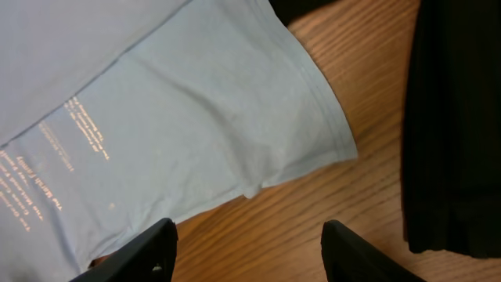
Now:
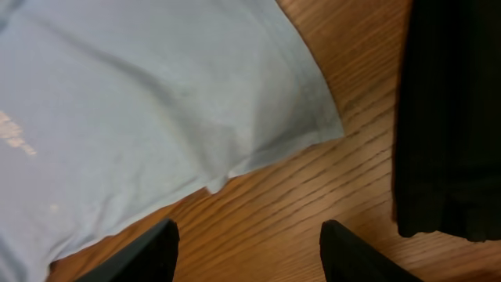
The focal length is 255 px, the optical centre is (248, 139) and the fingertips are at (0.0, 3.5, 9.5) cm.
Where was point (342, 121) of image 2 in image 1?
[357, 145]
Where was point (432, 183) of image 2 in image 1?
[435, 202]
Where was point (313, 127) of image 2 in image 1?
[333, 147]
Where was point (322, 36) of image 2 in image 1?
[343, 80]
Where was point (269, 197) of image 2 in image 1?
[295, 209]
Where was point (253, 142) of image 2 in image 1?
[284, 159]
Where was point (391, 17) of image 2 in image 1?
[395, 69]
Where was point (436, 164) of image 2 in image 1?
[437, 184]
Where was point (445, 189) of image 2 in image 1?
[447, 208]
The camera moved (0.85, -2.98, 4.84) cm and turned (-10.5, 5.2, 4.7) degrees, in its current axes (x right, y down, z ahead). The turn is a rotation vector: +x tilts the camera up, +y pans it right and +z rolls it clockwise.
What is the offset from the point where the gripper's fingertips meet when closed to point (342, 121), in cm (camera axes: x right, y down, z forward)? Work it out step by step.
Same point in image 1: (357, 145)
Lens distortion: small
With the camera's turn undone = (357, 145) rotated by (10.5, -5.2, -4.7) degrees = (330, 91)
Shift in y = 91 - 121 = -30 px
Pixels from centre = 91 - 139 = -48 px
Depth = (focal length × move down - pixels from centre × move ahead) / shift = (255 × (-2.98) - (-48) × 4.84) / (-30) = (-759.9 - (-232.32)) / (-30) = -527.58 / (-30) = 17.6 cm
Right of the camera = (x - centre x) × depth / focal length = (342 - 248) × 17.6 / 255 = 6.5 cm
Down from the camera = (y - centre y) × depth / focal length = (121 - 139) × 17.6 / 255 = -1.2 cm
Offset = (right, down, depth) - fingertips = (6.5, -1.2, 17.6) - (0.0, 3.5, 9.5) = (6.5, -4.7, 8.1) cm
Would the fingertips close on that exact spot? no
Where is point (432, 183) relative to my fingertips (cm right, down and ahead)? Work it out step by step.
Same point in image 1: (435, 202)
Lens distortion: small
With the camera's turn undone = (435, 202) rotated by (10.5, -5.2, -4.7) degrees = (400, 139)
Shift in y = 139 - 183 = -44 px
Pixels from centre = 139 - 139 = 0 px
Depth = (focal length × move down - pixels from centre × move ahead) / shift = (255 × (-2.98) - 0 × 4.84) / (-44) = (-759.9 - 0) / (-44) = -759.9 / (-44) = 17.3 cm
Right of the camera ≈ 12.7 cm
Down from the camera ≈ 3.0 cm
Offset = (right, down, depth) - fingertips = (12.7, 3.0, 17.3) - (0.0, 3.5, 9.5) = (12.7, -0.5, 7.8) cm
Would the fingertips close on that exact spot? no
